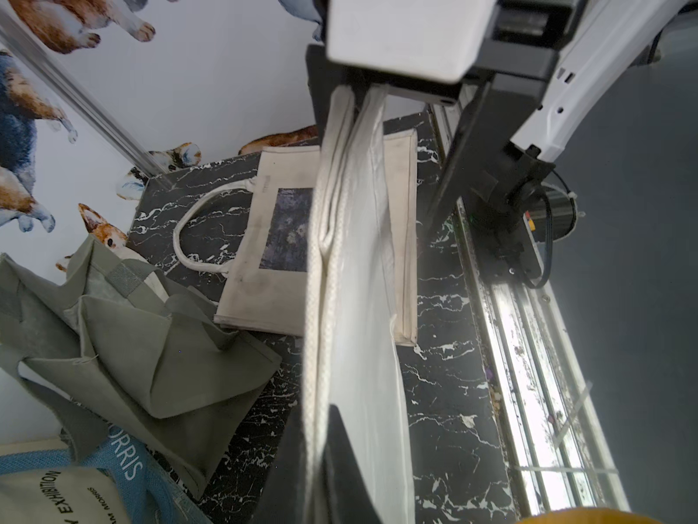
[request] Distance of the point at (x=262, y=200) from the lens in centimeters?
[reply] The depth at the point at (x=262, y=200) is 56.7 centimeters.
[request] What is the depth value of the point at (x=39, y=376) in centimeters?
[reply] In this image, the depth of the point at (x=39, y=376) is roughly 21.6 centimeters.
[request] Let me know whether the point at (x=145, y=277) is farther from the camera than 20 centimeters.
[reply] Yes
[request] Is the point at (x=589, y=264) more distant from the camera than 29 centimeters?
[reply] Yes
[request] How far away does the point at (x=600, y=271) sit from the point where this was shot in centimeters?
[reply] The camera sees the point at (x=600, y=271) at a depth of 42.6 centimeters.
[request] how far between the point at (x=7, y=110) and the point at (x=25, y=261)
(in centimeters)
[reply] The vector from the point at (x=7, y=110) to the point at (x=25, y=261) has a length of 25.4 centimeters.
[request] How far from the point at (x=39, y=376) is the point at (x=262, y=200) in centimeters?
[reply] The point at (x=39, y=376) lies at a distance from the point at (x=262, y=200) of about 41.4 centimeters.
